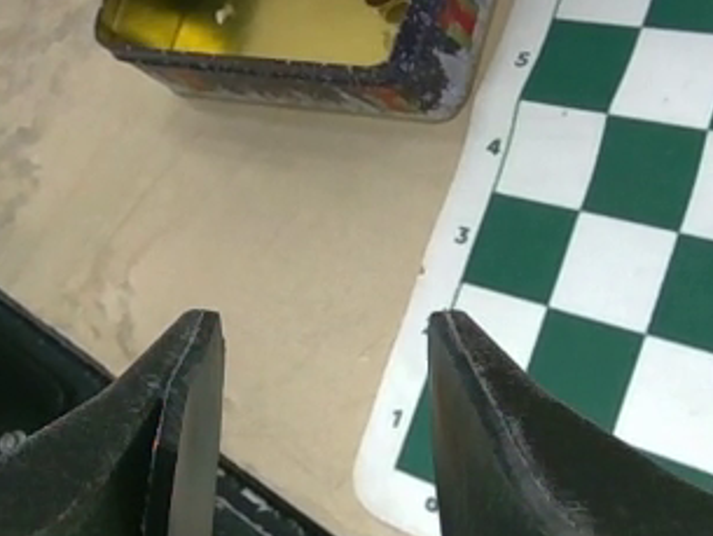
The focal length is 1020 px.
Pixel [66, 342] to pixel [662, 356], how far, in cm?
28.8
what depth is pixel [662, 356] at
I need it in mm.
343
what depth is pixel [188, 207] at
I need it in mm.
476
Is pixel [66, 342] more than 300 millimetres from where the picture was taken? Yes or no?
Yes.
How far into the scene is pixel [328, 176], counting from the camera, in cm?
43.6
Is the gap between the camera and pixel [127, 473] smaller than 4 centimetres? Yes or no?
No.
